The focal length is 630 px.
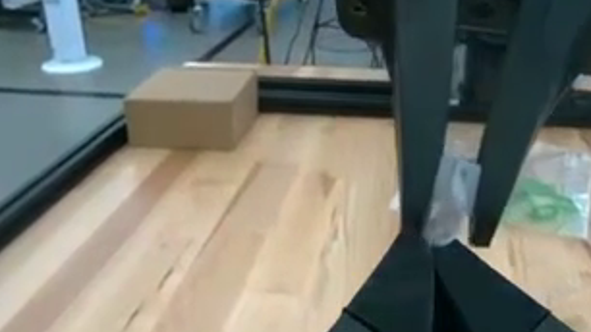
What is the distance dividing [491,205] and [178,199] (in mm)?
442

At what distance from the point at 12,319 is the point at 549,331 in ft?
1.298

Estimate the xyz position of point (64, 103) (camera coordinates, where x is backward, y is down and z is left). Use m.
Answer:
(-2.978, -0.286, 1.035)

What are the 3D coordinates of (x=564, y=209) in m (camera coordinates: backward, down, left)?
(-0.485, 0.035, -0.218)

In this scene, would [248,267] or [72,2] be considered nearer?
[248,267]

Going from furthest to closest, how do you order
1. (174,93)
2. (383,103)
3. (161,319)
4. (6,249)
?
(383,103) → (174,93) → (6,249) → (161,319)

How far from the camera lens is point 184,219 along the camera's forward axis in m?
0.506

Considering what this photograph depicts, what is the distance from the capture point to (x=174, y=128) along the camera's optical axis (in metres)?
0.619

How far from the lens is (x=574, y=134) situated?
626mm

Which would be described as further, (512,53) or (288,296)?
(288,296)

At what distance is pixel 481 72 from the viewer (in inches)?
24.41

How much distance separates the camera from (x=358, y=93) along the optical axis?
71.2 cm

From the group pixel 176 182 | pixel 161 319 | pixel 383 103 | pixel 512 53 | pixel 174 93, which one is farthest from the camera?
pixel 383 103

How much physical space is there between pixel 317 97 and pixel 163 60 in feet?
9.871

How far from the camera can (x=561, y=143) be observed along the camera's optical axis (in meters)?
0.606

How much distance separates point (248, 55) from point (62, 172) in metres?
3.061

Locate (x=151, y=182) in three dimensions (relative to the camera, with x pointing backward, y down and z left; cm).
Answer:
(-56.5, 1.4, 12.3)

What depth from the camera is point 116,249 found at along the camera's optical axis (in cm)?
46.9

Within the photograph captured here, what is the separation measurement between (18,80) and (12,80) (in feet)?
0.094

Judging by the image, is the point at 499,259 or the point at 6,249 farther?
the point at 6,249

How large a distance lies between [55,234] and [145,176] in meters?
0.105

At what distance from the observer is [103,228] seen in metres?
0.496

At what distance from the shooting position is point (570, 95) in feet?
2.195
